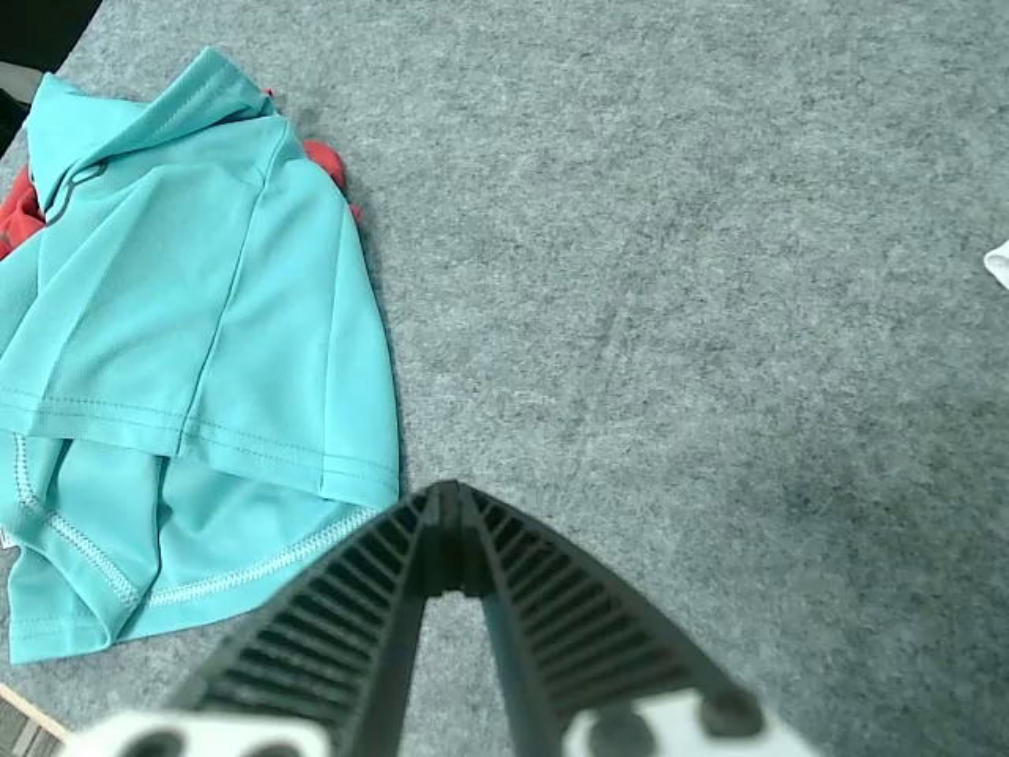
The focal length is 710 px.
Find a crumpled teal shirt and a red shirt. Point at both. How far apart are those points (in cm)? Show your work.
Crumpled teal shirt: pixel (188, 349), depth ≈ 30.0 cm
Red shirt: pixel (325, 161), depth ≈ 34.1 cm
Difference across the image ≈ 10.3 cm
Depth difference = 34.1 − 30.0 = 4.1 cm
Distance = √(difference across the image² + depth difference²) = √(10.3² + 4.1²) = 11.1 cm
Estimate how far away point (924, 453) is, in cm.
24.9
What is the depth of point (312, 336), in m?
0.31
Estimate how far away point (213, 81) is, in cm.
31.2
